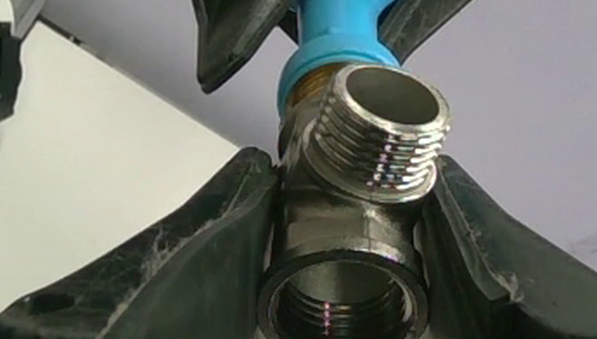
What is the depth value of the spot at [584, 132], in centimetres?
89.2 cm
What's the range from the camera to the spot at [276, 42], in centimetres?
81.8 cm
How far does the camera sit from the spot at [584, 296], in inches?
3.1 in
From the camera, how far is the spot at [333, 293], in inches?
4.9 in
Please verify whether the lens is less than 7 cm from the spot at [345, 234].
No
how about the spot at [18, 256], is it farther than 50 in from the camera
No
